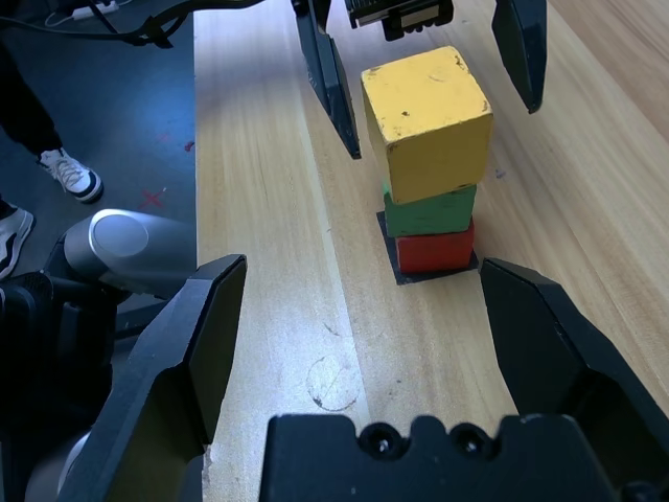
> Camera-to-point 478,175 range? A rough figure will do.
Approx. 17 centimeters
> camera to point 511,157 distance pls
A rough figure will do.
Approx. 27 centimeters
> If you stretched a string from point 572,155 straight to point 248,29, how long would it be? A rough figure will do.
Approx. 31 centimeters
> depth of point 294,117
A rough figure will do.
Approx. 32 centimeters
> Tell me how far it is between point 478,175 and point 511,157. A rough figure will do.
Approx. 12 centimeters
